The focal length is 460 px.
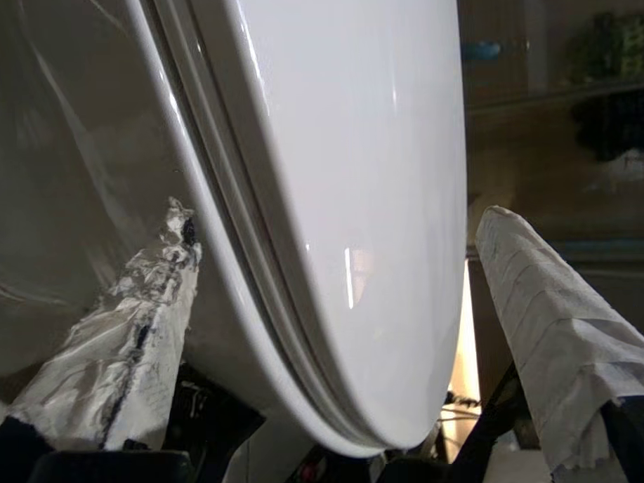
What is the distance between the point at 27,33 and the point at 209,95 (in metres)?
0.105

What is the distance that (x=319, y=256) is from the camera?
0.239 meters

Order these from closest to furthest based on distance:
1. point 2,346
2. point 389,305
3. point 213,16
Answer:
point 213,16 < point 389,305 < point 2,346

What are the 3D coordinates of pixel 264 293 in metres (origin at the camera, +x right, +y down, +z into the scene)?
(-0.031, 0.028, 0.243)

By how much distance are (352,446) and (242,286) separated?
15.9cm

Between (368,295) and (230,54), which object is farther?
(368,295)

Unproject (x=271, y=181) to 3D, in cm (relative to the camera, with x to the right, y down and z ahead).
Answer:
(-2.4, -2.8, 21.2)

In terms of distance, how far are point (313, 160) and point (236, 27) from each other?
0.074 meters

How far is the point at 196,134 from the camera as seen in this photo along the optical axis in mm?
207

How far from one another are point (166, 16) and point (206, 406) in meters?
0.444

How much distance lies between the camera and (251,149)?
0.678 feet

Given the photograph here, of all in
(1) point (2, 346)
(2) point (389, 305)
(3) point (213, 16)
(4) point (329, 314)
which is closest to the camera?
(3) point (213, 16)

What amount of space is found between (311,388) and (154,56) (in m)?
0.199

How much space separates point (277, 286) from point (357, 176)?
0.284 ft

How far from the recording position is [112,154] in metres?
0.232

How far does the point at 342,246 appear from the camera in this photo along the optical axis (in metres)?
0.263

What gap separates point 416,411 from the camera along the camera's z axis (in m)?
0.367

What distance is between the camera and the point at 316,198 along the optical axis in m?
0.237

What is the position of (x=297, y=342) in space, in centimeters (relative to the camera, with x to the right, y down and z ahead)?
(-1.4, 5.7, 25.7)

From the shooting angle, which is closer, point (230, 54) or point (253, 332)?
point (230, 54)

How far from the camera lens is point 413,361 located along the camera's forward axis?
0.365 m

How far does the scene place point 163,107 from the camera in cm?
19.8

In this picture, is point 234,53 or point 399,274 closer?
point 234,53
